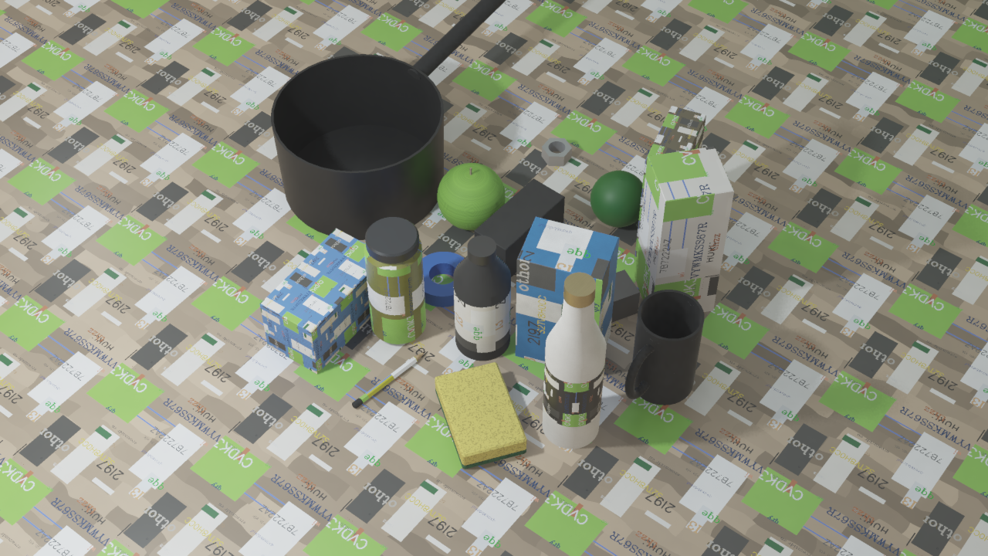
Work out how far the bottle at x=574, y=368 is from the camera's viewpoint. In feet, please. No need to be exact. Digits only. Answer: 5
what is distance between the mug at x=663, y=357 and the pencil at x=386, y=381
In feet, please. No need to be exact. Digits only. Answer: 1
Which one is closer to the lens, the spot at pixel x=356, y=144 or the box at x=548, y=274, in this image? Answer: box at x=548, y=274
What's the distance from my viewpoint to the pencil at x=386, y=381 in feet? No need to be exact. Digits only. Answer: 5
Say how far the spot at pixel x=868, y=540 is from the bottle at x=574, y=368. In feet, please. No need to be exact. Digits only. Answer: 1
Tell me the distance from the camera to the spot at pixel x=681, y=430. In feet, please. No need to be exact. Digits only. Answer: 5
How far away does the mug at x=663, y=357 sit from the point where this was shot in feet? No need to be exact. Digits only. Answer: 5
